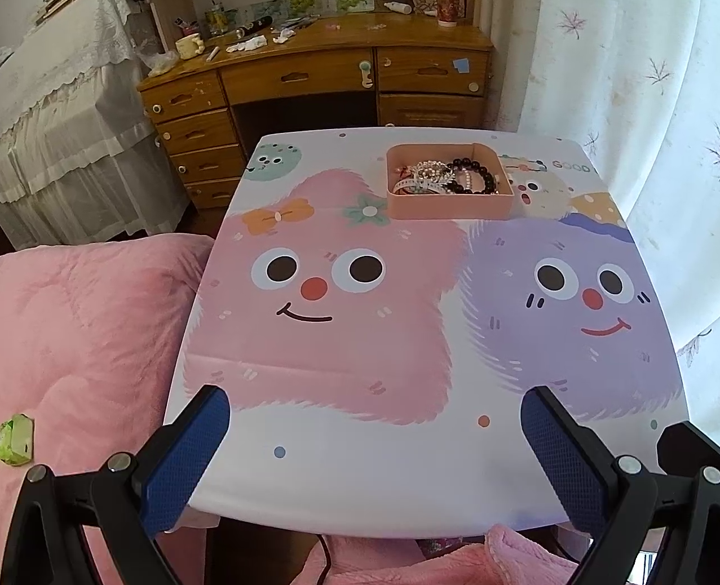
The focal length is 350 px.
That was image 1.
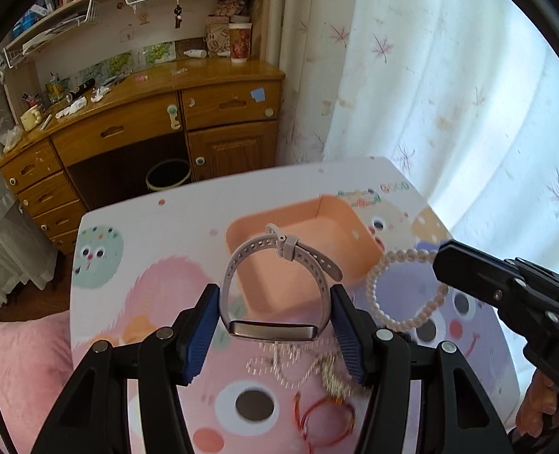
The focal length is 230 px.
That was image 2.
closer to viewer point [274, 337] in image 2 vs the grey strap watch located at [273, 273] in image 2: point [274, 337] in image 2
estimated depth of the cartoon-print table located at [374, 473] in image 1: 12.1 inches
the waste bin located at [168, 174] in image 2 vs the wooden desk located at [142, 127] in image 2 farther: the waste bin
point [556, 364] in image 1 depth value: 13.6 inches
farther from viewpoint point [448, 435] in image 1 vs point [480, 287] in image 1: point [480, 287] in image 1
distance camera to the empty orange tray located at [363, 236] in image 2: 11.7 inches
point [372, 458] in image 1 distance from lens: 12.5 inches
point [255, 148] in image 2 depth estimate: 33.2 inches
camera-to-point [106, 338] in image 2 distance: 8.0 inches
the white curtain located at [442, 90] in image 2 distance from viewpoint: 10.8 inches
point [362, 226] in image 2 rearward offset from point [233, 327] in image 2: 7.6 inches
